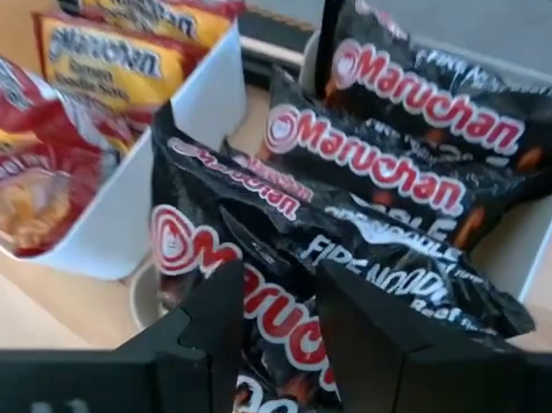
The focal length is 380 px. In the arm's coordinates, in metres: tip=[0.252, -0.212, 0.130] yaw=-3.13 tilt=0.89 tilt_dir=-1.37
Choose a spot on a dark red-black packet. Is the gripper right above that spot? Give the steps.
Dark red-black packet: at (526, 126)
Spot straight below the gripper: (287, 288)
Offset right in the image ≈ 0.104 m
Offset up in the image ≈ 0.074 m
Image right, in the arm's axes = (cos(yaw), sin(yaw)) = (cos(-3.13), sin(-3.13)) = (-1.000, -0.012)
Image up, in the arm's axes = (-sin(yaw), cos(yaw)) = (0.012, -1.000)
Move = offset right × image right + offset up × image up = 0.104 × (-1.000, -0.012) + 0.074 × (0.012, -1.000) = (-0.103, -0.075) m
New position = tip + move = (0.252, -0.212) + (-0.103, -0.075) = (0.149, -0.287) m
Length of the move = √((-0.103)² + (-0.075)²) = 0.127 m
Lined up (within 0.02 m)? 0.127 ≥ 0.02, so no
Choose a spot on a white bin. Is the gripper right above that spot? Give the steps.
White bin: at (99, 251)
Spot straight below the gripper: (287, 288)
Offset right in the image ≈ -0.113 m
Offset up in the image ≈ 0.047 m
Image right, in the arm's axes = (cos(yaw), sin(yaw)) = (cos(-3.13), sin(-3.13)) = (-1.000, -0.012)
Image up, in the arm's axes = (-sin(yaw), cos(yaw)) = (0.012, -1.000)
Move = offset right × image right + offset up × image up = -0.113 × (-1.000, -0.012) + 0.047 × (0.012, -1.000) = (0.114, -0.046) m
New position = tip + move = (0.252, -0.212) + (0.114, -0.046) = (0.366, -0.258) m
Length of the move = √(0.114² + (-0.046)²) = 0.123 m
Lined up (within 0.02 m)? 0.123 ≥ 0.02, so no
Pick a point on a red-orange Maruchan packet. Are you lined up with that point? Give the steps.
Red-orange Maruchan packet: at (29, 156)
Spot straight below the gripper: (287, 288)
Offset right in the image ≈ -0.135 m
Offset up in the image ≈ 0.085 m
Image right, in the arm's axes = (cos(yaw), sin(yaw)) = (cos(-3.13), sin(-3.13)) = (-1.000, -0.012)
Image up, in the arm's axes = (-sin(yaw), cos(yaw)) = (0.012, -1.000)
Move = offset right × image right + offset up × image up = -0.135 × (-1.000, -0.012) + 0.085 × (0.012, -1.000) = (0.136, -0.083) m
New position = tip + move = (0.252, -0.212) + (0.136, -0.083) = (0.388, -0.295) m
Length of the move = √(0.136² + (-0.083)²) = 0.159 m
Lined up (within 0.02 m)? 0.159 ≥ 0.02, so no
